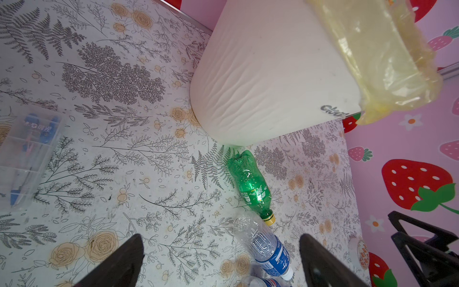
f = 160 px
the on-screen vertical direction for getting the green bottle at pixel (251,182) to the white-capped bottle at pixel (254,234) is down
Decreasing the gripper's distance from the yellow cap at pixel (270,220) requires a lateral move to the right.
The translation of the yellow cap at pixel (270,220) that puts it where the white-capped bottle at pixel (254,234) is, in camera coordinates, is 4.5 cm to the left, 0.5 cm down and 4.8 cm back.
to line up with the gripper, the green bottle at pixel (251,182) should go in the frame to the left.
